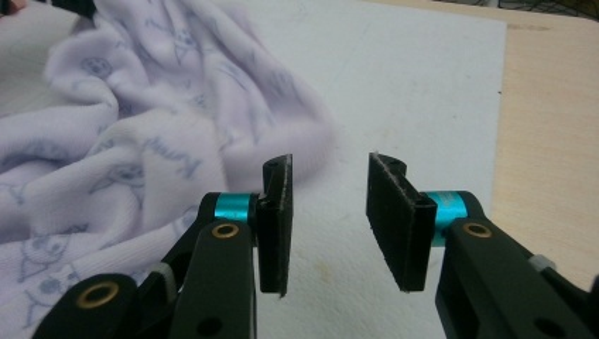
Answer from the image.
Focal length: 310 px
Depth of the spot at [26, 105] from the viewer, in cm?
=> 25.4cm
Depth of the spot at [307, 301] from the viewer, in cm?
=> 14.2cm
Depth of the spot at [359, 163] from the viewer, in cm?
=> 19.4cm
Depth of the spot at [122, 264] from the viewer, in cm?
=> 12.4cm
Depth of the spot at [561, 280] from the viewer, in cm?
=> 6.0cm
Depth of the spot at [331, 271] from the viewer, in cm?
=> 15.1cm
